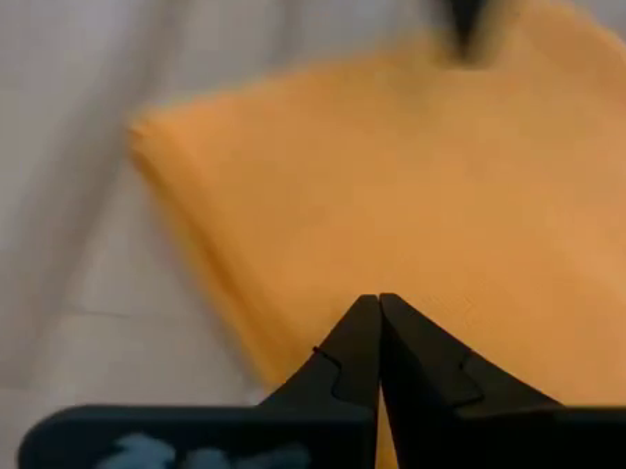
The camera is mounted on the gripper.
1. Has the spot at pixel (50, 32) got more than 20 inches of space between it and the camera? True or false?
false
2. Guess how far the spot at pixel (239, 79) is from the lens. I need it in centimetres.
Looks like 17.9 centimetres.
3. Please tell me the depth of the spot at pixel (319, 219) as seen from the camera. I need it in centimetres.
The depth is 14.3 centimetres.
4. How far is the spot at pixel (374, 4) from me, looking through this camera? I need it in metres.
0.217 metres.
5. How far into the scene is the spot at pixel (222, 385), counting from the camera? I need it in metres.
Close to 0.117 metres.
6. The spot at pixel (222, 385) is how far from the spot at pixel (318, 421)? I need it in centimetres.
It comes to 9.0 centimetres.
